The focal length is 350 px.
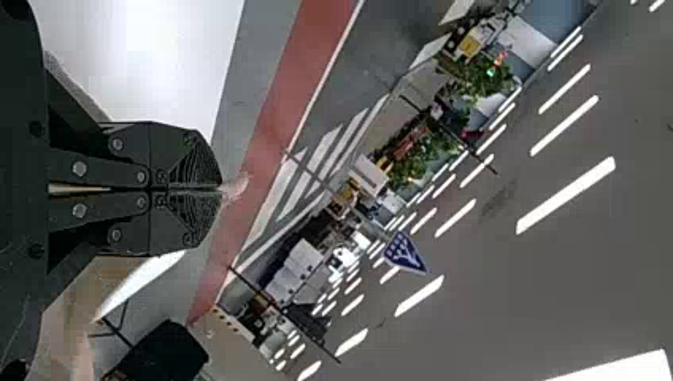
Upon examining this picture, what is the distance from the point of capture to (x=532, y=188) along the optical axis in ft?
15.904

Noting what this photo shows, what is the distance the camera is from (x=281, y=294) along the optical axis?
10100 millimetres

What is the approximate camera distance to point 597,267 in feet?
8.278

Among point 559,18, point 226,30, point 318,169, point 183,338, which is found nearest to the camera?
point 226,30

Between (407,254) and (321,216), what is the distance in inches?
271.85

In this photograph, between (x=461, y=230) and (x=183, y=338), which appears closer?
(x=183, y=338)

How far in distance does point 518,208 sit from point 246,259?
470.7 cm

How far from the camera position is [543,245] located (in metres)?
3.451

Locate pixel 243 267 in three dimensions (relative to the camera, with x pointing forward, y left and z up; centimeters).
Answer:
(678.5, 183.7, -154.8)

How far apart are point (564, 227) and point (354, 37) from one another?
276.1 centimetres

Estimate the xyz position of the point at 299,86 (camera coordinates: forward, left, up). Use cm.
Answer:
(306.4, 33.4, 91.6)

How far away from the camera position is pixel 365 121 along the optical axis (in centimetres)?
682.7

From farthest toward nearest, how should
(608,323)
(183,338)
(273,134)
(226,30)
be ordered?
1. (183,338)
2. (273,134)
3. (608,323)
4. (226,30)

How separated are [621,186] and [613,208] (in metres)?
0.307

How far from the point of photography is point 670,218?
2.257 metres

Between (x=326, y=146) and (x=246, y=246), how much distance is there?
2151 millimetres

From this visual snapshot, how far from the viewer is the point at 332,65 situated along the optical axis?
10.976ft

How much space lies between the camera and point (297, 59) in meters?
2.650

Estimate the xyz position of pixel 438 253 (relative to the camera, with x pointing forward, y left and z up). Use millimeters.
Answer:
(6703, -1994, -1250)

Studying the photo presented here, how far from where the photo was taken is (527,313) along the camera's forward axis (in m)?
2.870

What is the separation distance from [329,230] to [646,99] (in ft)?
26.266

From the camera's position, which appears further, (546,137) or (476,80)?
(476,80)

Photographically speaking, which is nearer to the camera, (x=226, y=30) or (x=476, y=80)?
(x=226, y=30)
